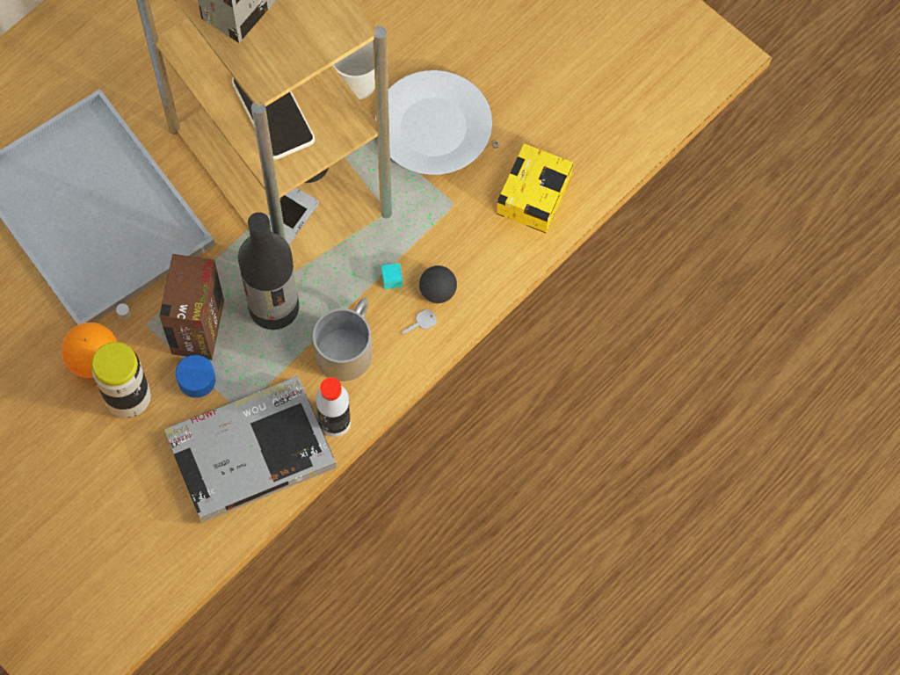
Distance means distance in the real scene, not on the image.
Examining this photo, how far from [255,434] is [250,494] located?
0.09 metres

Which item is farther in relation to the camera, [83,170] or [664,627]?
[664,627]

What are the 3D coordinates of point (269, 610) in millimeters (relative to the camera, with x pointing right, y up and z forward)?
(-338, -510, 3696)

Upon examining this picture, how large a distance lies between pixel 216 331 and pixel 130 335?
13.0 centimetres

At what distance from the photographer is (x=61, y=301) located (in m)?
2.93

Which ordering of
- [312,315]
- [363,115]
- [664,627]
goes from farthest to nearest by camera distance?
[664,627] → [312,315] → [363,115]

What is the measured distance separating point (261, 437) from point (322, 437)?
89 millimetres

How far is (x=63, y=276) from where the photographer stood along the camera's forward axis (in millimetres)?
2966

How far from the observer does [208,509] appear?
110.65 inches

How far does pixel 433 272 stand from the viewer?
2.92 metres

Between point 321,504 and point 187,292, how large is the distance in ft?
3.46

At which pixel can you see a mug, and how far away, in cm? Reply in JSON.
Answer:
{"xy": [344, 343], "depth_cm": 293.3}

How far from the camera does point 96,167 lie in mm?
3033

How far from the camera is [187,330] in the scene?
9.260 feet

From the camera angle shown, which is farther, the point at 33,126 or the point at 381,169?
the point at 33,126

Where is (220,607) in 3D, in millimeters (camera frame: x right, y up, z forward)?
(-430, -505, 3696)

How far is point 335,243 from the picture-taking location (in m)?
2.99

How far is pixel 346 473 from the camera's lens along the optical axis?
3796 mm
